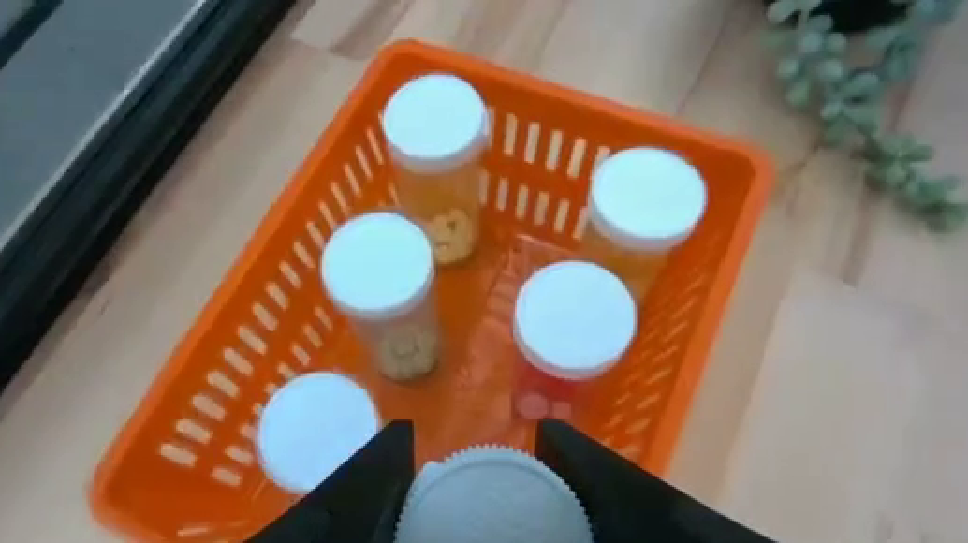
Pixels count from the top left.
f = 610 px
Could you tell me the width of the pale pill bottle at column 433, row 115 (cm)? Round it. roughly 2 centimetres
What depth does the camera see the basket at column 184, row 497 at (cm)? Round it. roughly 16 centimetres
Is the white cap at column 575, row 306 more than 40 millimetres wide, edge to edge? no
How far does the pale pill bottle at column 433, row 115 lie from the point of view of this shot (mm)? roughly 155 millimetres
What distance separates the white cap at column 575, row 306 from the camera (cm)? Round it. roughly 13 centimetres
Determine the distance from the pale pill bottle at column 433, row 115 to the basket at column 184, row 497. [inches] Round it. roughly 5 inches
